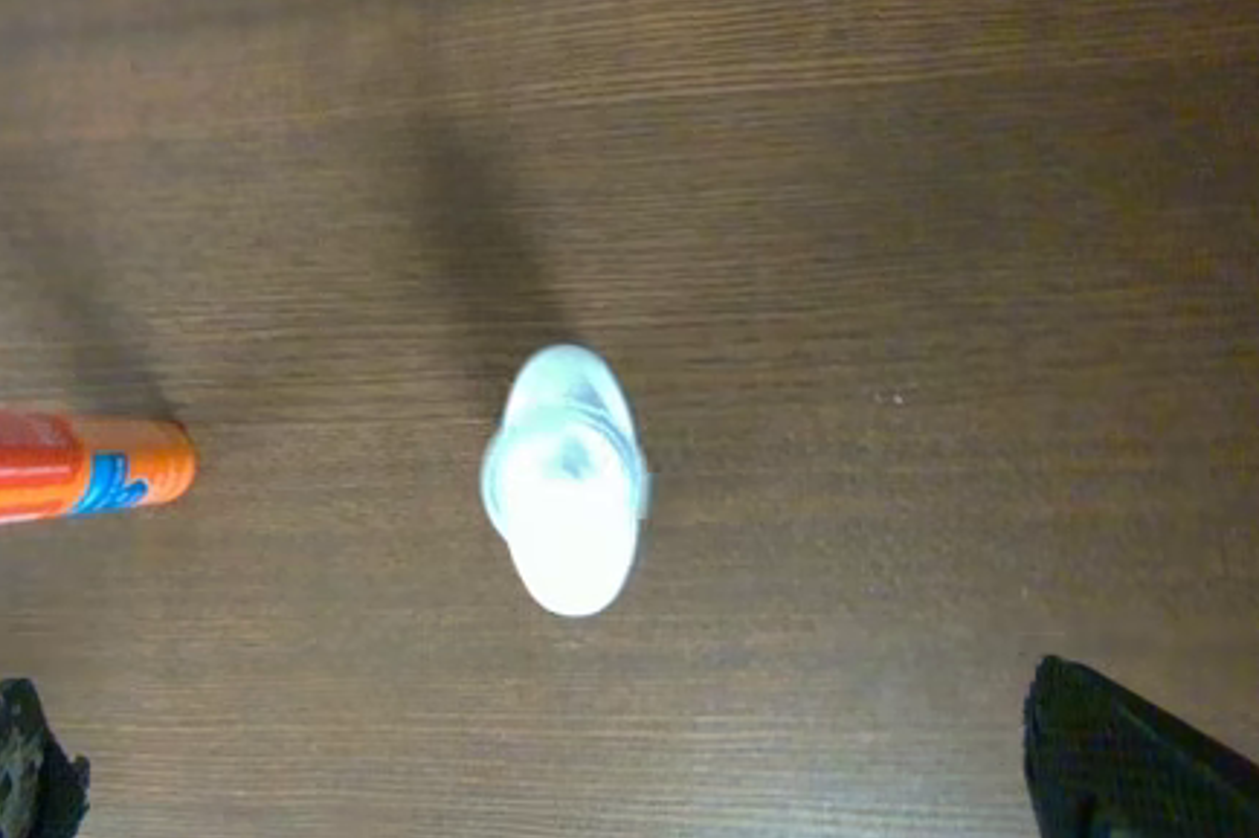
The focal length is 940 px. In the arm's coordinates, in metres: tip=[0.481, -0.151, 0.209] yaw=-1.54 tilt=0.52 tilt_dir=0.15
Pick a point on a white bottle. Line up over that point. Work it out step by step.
White bottle: at (561, 465)
Spot straight below the gripper: (543, 550)
Error right in the image ≈ 0.006 m
Error up in the image ≈ 0.027 m
Image right, in the arm's axes = (cos(yaw), sin(yaw)) = (cos(-1.54), sin(-1.54)) = (0.031, -1.000)
Image up, in the arm's axes = (-sin(yaw), cos(yaw)) = (1.000, 0.031)
Move = error right × image right + error up × image up = 0.006 × (0.031, -1.000) + 0.027 × (1.000, 0.031) = (0.027, -0.005) m
Target = tip + move = (0.481, -0.151) + (0.027, -0.005) = (0.508, -0.156) m
Distance to move = √(0.027² + (-0.005)²) = 0.027 m
Lined up before the move (within 0.02 m)? 0.027 ≥ 0.02, so no
